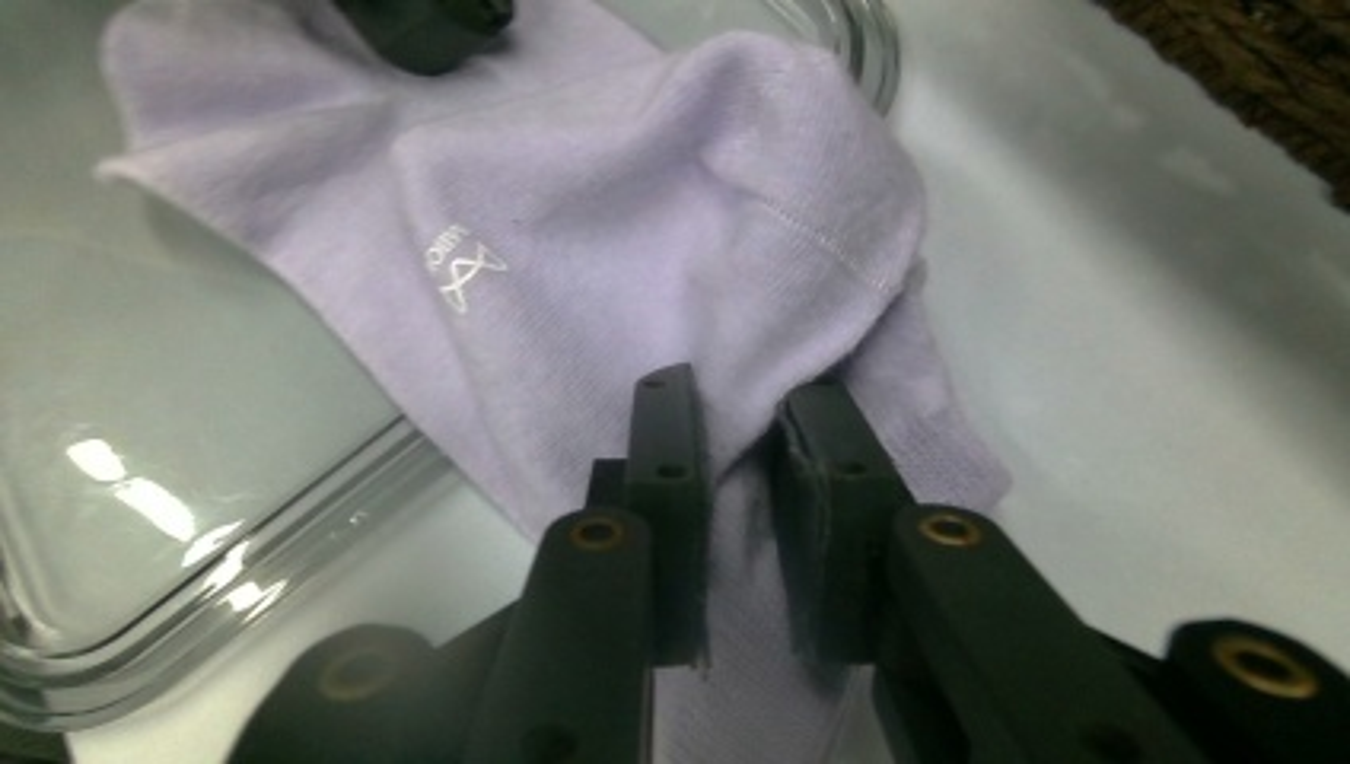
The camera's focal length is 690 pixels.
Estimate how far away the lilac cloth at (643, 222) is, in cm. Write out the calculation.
Physical size ≈ 8.2 cm
Opposite edges: (425, 430), (823, 53)
Size in the image = √((823 − 425)² + (430 − 53)²) = 548 px
Depth = focal length × physical size / size in the image = 690 × 8.2 / 548 = 10.3 cm
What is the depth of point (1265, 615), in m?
0.100
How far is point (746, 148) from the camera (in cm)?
9.5
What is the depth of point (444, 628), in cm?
11.2
